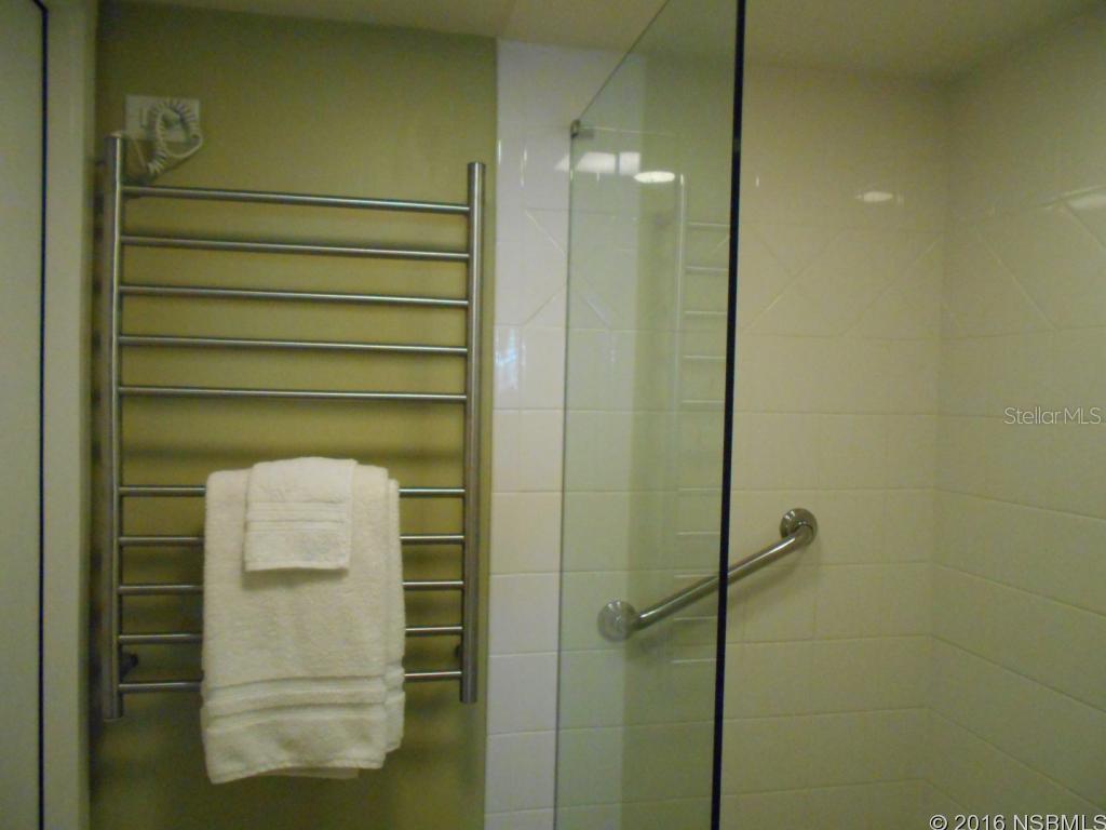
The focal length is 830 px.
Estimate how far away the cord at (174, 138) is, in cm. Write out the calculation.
Edges: (152, 98), (152, 180)
True size ≈ 13.6 cm
Size in the image = 180 - 98 = 82 px
Distance = focal length × true size / size in the image = 830 × 13.6 / 82 = 137.7 cm
